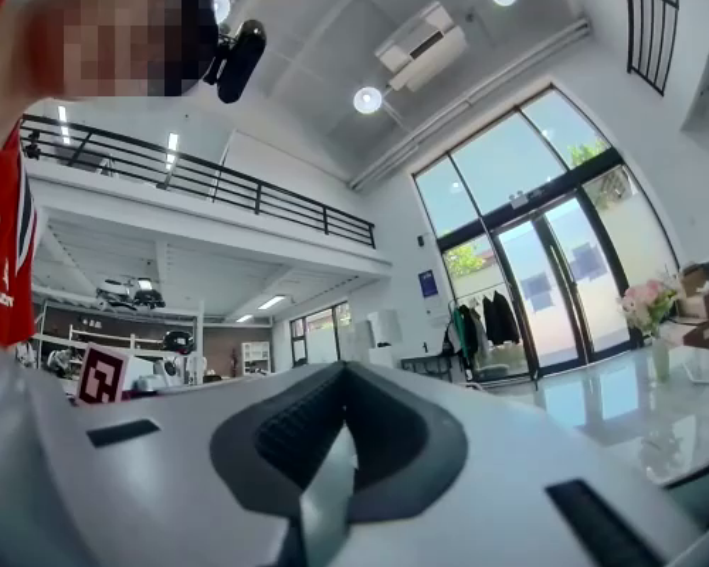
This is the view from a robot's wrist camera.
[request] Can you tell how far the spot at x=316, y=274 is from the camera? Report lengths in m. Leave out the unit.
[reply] 4.108
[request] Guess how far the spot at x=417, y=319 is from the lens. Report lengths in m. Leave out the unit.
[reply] 3.748
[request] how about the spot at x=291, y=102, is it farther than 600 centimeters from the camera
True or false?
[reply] false
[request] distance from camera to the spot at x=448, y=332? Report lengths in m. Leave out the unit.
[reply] 3.165
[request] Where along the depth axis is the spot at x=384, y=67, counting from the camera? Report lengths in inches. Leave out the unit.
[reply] 117.4
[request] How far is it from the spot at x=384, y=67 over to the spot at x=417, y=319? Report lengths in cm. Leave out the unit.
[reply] 500.5
